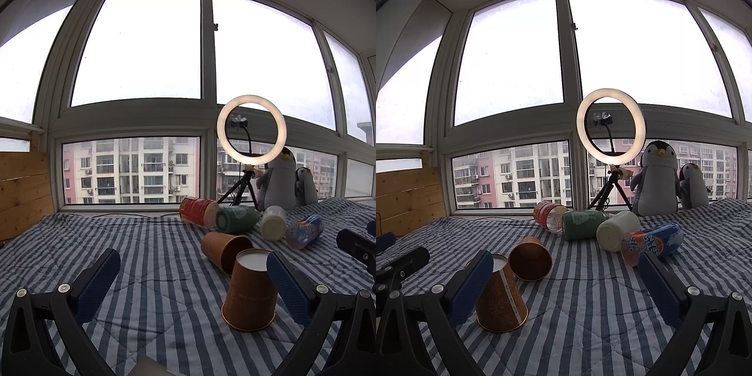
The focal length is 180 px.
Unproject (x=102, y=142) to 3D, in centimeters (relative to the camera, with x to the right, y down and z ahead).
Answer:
(-37.3, -20.1, 69.9)

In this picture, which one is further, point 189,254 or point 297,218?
point 297,218

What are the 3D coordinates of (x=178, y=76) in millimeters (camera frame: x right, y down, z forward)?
(-45, -480, 661)

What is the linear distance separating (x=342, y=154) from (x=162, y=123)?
1.104 m

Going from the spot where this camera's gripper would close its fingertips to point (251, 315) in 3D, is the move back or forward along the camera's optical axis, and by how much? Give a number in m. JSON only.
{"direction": "forward", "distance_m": 0.020}

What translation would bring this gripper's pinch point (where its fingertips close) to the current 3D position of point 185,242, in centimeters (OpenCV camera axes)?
(-1.0, 8.9, 28.7)

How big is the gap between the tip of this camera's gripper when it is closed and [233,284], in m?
0.086

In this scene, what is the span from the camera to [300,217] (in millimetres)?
569

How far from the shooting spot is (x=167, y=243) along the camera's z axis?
1.356 ft

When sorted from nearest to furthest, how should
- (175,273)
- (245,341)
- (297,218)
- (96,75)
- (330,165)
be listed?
1. (245,341)
2. (175,273)
3. (297,218)
4. (96,75)
5. (330,165)

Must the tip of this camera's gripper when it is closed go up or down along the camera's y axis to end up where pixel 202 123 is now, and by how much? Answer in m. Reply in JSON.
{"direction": "up", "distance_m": 0.299}

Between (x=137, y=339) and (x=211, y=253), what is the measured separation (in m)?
0.195

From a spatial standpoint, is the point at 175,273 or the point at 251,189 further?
the point at 251,189

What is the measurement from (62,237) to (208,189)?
56.3cm

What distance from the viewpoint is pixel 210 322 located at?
0.564 ft

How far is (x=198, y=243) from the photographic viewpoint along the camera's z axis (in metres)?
0.408

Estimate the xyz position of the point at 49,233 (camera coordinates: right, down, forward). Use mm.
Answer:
(-418, 128, 403)

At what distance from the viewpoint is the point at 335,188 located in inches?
34.74

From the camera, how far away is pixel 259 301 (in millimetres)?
145

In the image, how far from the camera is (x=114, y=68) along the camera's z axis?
2.034 ft

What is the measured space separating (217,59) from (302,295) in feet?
3.045

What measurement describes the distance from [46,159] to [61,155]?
0.092 metres

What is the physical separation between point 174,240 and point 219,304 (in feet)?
0.771

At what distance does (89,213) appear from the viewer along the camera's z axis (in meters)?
0.675

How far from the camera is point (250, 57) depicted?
0.706 m

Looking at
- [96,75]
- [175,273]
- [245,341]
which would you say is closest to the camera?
[245,341]
